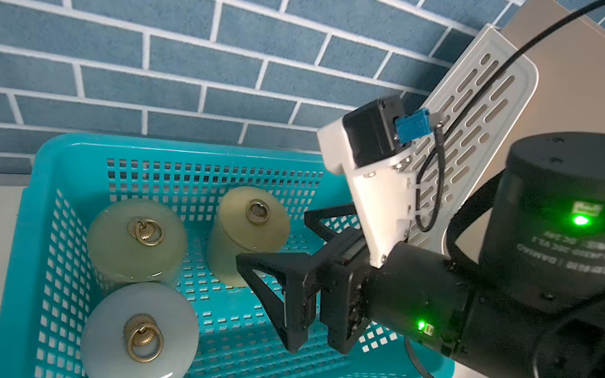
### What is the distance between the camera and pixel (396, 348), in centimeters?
Roughly 31.8 cm.

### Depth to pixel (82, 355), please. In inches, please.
Roughly 7.0 in.

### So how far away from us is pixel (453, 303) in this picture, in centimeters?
Roughly 15.9 cm.

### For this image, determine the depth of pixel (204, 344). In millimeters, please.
Roughly 292 mm.

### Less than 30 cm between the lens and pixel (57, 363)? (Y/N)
Y.

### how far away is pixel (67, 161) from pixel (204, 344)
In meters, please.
Roughly 0.210 m.

